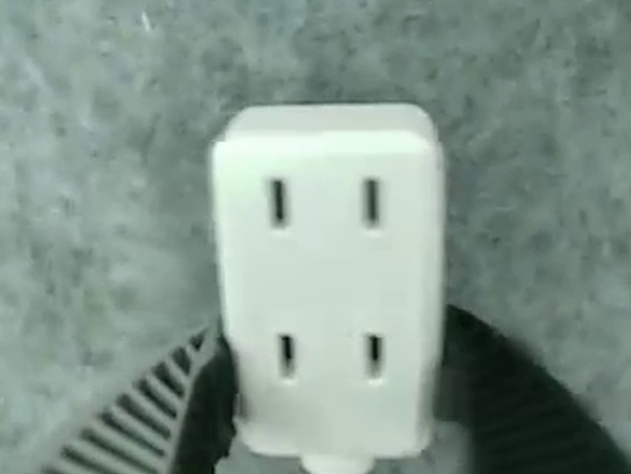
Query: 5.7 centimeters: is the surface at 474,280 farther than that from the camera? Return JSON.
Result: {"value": true}
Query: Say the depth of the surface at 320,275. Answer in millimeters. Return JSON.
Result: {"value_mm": 100}
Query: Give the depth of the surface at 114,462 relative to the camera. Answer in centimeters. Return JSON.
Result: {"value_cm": 8.8}
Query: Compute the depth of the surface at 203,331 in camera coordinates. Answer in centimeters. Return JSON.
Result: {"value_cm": 11.4}
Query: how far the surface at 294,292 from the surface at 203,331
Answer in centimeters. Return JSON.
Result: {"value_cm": 2.0}
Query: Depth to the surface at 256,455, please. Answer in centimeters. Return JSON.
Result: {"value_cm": 12.5}
